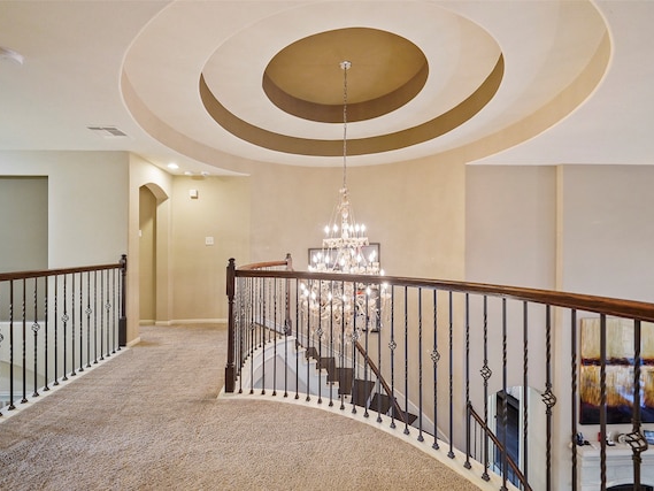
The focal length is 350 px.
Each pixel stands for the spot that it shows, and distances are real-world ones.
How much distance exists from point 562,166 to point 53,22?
19.1 ft

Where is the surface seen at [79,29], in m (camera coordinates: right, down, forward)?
(-1.48, -1.30, 2.10)

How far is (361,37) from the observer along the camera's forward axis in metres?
3.31

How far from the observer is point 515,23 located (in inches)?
94.1

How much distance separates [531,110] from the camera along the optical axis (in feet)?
12.4

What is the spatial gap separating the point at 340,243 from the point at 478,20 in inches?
96.8

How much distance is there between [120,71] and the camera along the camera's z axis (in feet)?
8.48

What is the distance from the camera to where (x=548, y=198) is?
513cm

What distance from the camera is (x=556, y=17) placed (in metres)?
2.35

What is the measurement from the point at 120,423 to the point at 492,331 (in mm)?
4757

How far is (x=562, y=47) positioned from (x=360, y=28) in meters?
1.67

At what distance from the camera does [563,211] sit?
498 cm

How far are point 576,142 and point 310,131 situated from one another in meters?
3.46

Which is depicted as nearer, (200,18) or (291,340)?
(200,18)

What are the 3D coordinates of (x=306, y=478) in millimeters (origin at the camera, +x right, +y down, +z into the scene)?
(-113, 1287, 1908)

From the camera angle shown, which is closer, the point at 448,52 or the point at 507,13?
the point at 507,13

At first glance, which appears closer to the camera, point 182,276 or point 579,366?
point 579,366

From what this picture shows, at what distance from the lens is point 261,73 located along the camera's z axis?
3568mm

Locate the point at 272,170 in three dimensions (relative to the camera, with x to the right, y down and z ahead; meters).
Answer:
(-0.96, -1.33, 6.18)

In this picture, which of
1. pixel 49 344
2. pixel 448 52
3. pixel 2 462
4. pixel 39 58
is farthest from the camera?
pixel 49 344

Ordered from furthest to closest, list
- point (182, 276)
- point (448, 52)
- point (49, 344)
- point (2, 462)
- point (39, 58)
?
point (182, 276)
point (49, 344)
point (448, 52)
point (39, 58)
point (2, 462)

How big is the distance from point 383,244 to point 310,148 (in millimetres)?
2069

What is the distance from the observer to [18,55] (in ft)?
7.66
